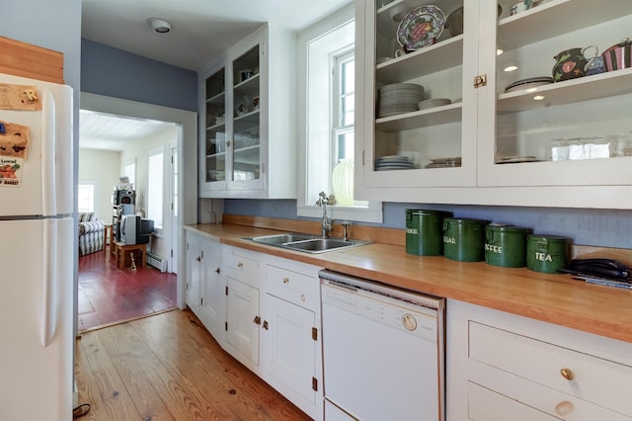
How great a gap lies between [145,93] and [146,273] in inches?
119

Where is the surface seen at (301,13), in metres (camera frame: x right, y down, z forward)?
(-0.10, -1.35, 2.16)

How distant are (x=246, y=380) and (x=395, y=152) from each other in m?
1.67

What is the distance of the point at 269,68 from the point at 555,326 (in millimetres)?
2218

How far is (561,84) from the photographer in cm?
112

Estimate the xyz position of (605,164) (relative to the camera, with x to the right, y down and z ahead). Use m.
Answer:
(0.91, -0.14, 0.99)

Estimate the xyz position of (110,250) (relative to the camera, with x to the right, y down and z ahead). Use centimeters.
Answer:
(-427, 83, 652)

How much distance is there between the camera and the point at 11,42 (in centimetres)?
128

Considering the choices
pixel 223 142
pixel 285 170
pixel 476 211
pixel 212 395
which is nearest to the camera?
pixel 476 211

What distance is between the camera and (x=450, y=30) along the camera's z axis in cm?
143

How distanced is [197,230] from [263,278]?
3.69 feet

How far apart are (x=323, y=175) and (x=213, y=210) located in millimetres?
1535

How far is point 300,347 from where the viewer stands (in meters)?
1.62

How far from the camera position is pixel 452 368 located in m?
1.05

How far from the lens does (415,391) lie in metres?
1.13

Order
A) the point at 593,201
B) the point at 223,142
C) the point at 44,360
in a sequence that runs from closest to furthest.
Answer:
the point at 593,201
the point at 44,360
the point at 223,142

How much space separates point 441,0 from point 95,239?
24.7ft

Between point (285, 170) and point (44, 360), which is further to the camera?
point (285, 170)

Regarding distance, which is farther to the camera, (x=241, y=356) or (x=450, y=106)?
(x=241, y=356)

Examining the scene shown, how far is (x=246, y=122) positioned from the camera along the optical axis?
2627mm

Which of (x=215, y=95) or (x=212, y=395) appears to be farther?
(x=215, y=95)

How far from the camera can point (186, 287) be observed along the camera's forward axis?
3.20 meters

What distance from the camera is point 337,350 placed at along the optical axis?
1.41 meters
